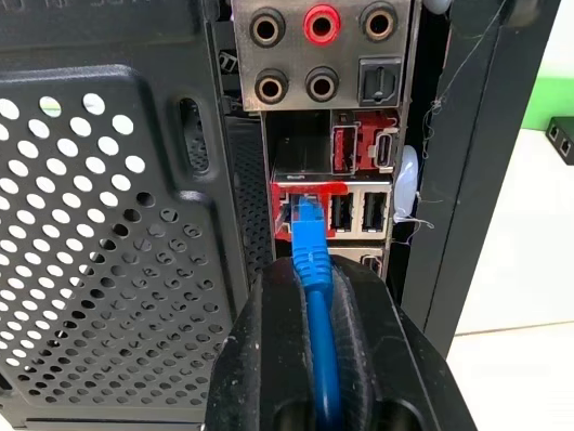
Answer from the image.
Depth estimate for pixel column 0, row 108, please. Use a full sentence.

The estimated depth of pixel column 0, row 108 from the camera is 9.8 cm.

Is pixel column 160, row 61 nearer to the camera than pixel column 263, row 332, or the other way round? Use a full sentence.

Of pixel column 263, row 332 and pixel column 160, row 61, the lower depth value goes to pixel column 263, row 332.

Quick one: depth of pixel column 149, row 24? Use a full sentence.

Relative to the camera, pixel column 149, row 24 sits at a depth of 8.9 cm.

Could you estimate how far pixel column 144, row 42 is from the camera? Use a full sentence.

From where the picture was taken, pixel column 144, row 42 is about 9.1 cm away.

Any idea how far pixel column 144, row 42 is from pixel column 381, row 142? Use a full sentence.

A string stretched from pixel column 144, row 42 to pixel column 381, row 142 would measure 6.0 cm.

